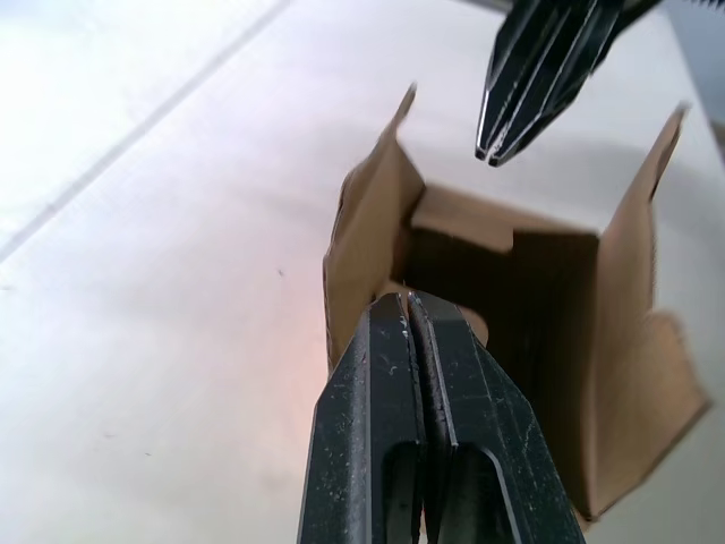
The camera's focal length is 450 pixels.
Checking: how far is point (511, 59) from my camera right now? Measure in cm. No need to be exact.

12 cm.

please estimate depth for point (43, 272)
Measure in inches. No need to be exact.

7 in.

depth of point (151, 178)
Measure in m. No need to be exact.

0.23 m.

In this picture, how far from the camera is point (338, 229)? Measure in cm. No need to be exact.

10 cm.

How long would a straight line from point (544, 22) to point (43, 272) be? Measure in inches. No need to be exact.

8 in.

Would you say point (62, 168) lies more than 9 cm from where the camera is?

Yes.

